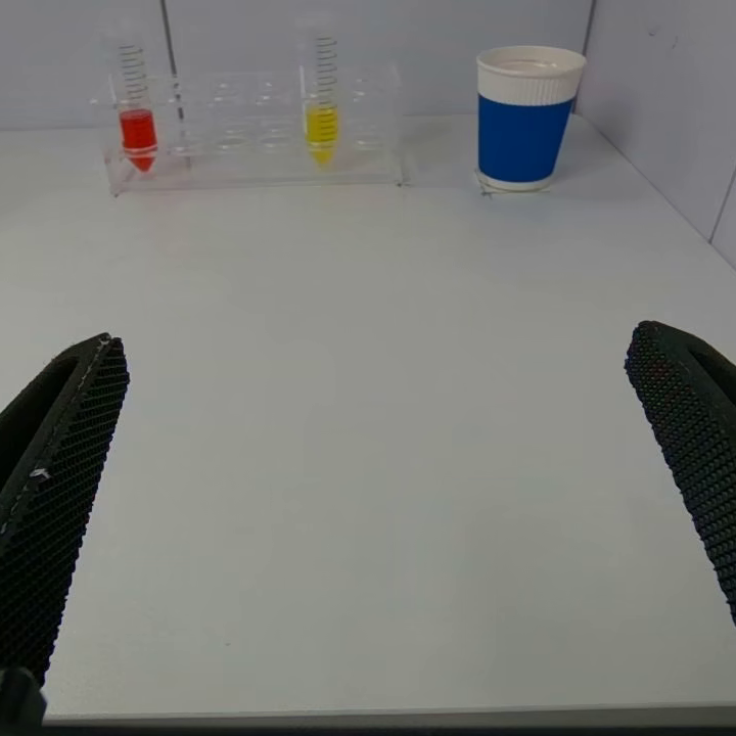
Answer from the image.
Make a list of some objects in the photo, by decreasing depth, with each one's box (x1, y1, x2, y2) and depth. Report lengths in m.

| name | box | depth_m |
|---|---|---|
| clear test tube rack | [95, 64, 404, 196] | 0.619 |
| tube with red liquid | [118, 40, 157, 173] | 0.530 |
| tube with yellow liquid | [304, 16, 340, 169] | 0.519 |
| blue white paper cup | [477, 46, 586, 191] | 0.465 |

